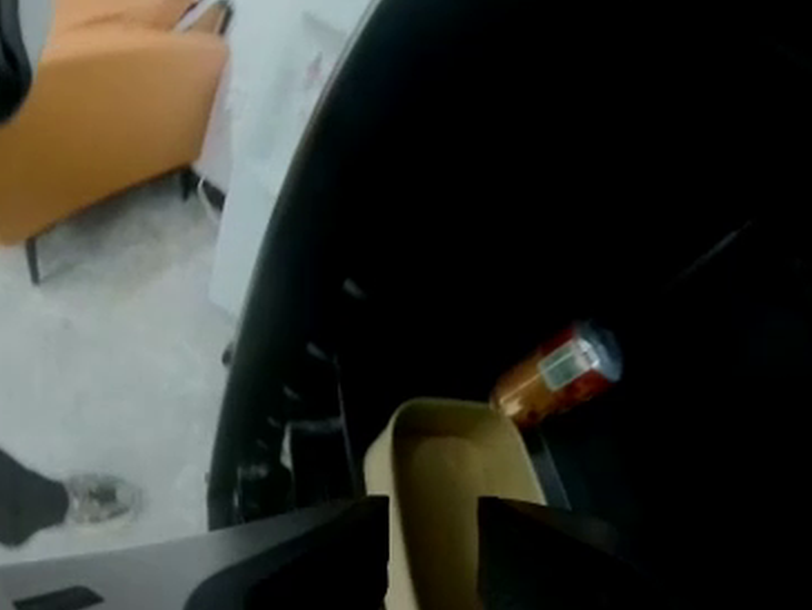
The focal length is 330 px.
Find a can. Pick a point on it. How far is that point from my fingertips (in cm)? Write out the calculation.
Where the fingertips would meet: pixel (423, 490), depth ~ 10.7 cm
Can: pixel (577, 363), depth ~ 24.6 cm
Ahead = object depth - fingertip depth = 24.6 - 10.7 = 13.9 cm
Right of the fingertips ~ 10.9 cm
Down from the fingertips ~ -2.9 cm
Total distance = sqrt(ahead**2 + right**2 + down**2) = sqrt(13.9**2 + 10.9**2 + (-2.9)**2) = 17.9 cm
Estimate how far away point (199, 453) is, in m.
0.595
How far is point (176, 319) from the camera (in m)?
0.712
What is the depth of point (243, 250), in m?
0.669
